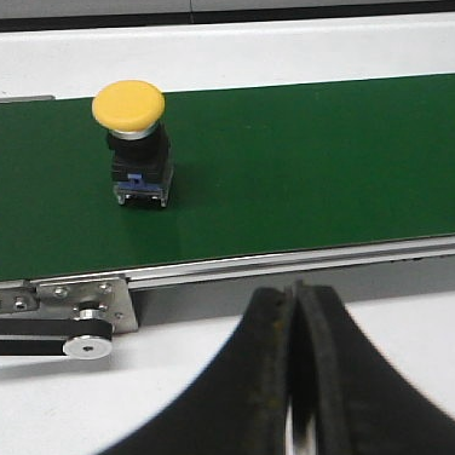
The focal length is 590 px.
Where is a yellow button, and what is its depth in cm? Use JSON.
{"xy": [130, 104], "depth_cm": 31.0}
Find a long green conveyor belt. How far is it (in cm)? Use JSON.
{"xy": [286, 168], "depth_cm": 39.4}
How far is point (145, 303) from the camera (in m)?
0.40
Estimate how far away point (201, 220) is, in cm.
36.4
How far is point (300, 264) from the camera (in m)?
0.36
